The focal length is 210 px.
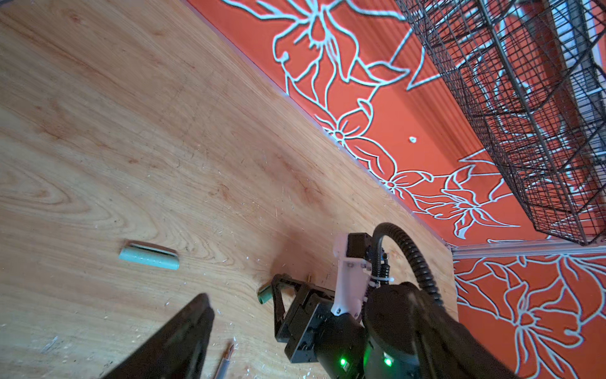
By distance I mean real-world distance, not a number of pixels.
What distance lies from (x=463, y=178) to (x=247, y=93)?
563 millimetres

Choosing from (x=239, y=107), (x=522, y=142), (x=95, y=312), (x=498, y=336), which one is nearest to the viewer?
(x=95, y=312)

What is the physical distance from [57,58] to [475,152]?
2.366 feet

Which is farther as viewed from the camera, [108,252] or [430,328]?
[108,252]

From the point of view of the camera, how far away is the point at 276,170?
396 millimetres

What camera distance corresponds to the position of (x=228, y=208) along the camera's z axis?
32.0 cm

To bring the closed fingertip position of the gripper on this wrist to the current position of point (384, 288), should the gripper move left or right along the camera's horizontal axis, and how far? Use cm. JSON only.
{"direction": "right", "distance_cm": 6.7}

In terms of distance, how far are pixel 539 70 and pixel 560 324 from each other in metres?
0.672

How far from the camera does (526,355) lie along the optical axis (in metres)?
0.600

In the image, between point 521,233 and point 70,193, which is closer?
point 70,193

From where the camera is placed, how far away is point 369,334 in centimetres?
15.4

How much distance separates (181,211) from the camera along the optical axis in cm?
28.1

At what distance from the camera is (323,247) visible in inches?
16.33

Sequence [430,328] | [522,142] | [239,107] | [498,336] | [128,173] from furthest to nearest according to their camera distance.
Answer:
[498,336]
[522,142]
[239,107]
[128,173]
[430,328]

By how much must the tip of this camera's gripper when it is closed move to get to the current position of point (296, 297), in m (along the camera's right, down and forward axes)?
(-0.013, 0.074, 0.152)

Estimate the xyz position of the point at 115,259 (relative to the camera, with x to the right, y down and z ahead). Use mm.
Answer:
(-208, 78, 229)

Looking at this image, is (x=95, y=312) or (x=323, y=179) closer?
(x=95, y=312)

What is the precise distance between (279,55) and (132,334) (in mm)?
458

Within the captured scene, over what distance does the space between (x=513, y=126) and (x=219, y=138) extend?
541 mm

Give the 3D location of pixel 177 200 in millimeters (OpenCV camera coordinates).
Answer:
(-173, 22, 281)

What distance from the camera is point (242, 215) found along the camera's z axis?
331 millimetres

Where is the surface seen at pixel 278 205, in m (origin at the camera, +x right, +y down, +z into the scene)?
(-0.053, 0.038, 0.377)

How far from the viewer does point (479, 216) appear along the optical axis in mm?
661

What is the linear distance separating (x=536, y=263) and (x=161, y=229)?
101.5cm

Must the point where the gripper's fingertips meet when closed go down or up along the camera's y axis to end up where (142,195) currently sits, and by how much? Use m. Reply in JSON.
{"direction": "up", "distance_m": 0.036}

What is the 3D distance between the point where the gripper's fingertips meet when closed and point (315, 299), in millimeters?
149

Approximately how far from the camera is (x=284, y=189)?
394mm
